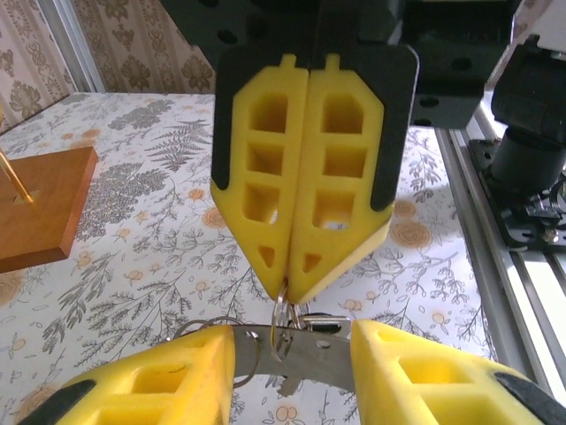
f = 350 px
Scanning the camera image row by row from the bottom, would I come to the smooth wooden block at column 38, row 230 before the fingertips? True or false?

False.

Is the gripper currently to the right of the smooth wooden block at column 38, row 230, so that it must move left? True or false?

True.

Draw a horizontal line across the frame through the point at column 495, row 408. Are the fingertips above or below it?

Above.

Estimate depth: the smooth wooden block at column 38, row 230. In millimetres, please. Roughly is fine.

Approx. 356 millimeters.

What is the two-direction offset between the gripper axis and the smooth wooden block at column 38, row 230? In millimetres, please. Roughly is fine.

Left by 261 millimeters / down by 100 millimeters.

